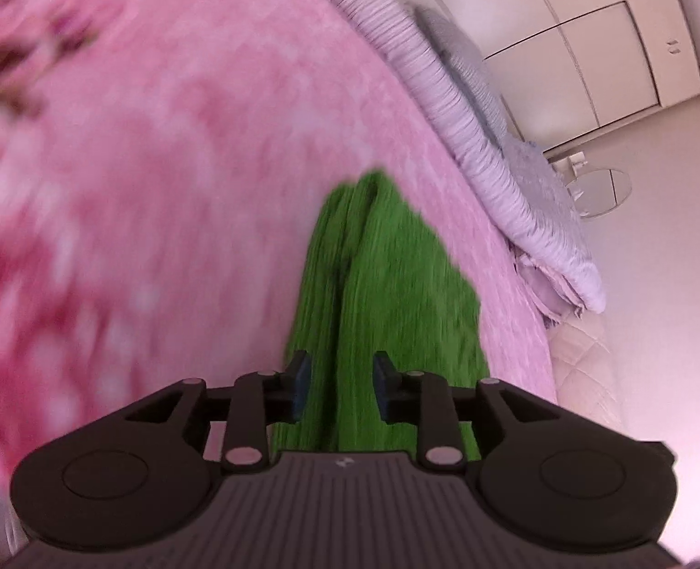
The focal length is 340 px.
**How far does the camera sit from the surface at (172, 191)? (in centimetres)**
15.7 cm

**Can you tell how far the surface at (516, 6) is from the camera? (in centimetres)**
133.6 cm

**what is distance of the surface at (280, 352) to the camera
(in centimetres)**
18.3 cm

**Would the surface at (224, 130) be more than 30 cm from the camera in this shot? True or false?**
false

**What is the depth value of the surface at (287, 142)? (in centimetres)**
26.0 cm

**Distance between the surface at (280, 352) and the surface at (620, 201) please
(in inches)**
78.7 in

